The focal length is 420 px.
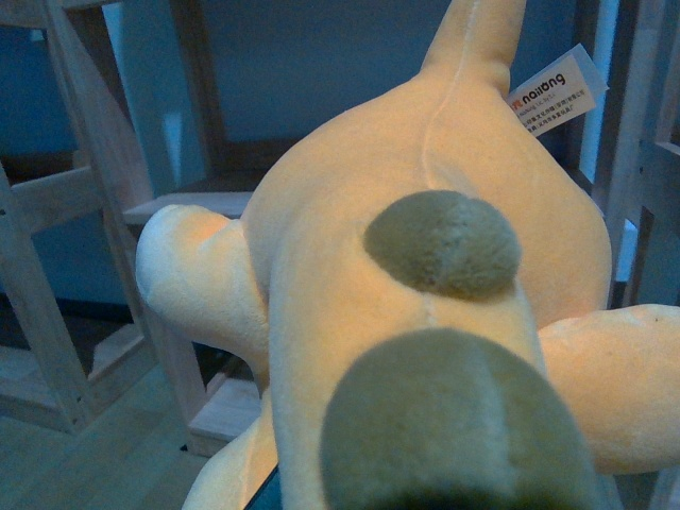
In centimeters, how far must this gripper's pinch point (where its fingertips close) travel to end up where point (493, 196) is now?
5.1

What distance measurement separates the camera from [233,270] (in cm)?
12.5

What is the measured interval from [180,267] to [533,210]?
0.105 meters

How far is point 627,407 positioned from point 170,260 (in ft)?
0.432

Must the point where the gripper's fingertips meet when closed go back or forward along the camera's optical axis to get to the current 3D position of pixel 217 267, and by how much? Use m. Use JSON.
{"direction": "forward", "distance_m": 0.028}

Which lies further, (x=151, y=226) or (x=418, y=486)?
(x=151, y=226)

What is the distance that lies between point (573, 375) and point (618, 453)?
20 mm

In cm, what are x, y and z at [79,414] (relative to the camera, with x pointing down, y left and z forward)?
(31.8, 53.7, 86.1)

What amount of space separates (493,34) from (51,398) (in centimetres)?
101.4

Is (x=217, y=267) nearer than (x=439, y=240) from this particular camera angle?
No

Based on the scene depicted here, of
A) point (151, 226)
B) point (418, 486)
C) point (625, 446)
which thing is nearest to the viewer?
point (418, 486)

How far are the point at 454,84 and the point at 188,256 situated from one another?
0.101 m

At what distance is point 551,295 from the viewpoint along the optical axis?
0.112 meters

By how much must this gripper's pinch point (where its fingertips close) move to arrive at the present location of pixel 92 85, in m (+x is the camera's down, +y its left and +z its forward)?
(-0.260, 0.345, 0.470)

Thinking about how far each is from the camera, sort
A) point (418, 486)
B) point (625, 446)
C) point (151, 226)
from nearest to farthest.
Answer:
point (418, 486) → point (625, 446) → point (151, 226)

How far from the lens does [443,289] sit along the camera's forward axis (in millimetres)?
60

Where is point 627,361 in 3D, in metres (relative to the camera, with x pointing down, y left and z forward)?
(0.025, -0.070, 0.102)

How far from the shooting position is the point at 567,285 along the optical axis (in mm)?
114

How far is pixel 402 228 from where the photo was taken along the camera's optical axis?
64 mm

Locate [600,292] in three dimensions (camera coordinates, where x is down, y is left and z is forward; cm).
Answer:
(0.9, -7.5, 12.1)

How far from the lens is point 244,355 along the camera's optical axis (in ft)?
0.407

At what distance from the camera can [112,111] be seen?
1.977ft

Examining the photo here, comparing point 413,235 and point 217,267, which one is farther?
point 217,267

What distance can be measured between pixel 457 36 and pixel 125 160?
613mm

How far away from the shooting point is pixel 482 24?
14.1 cm

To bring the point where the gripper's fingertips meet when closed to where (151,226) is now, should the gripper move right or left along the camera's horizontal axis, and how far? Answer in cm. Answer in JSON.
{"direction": "left", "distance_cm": 7.2}

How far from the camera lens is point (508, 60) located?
15.1 cm
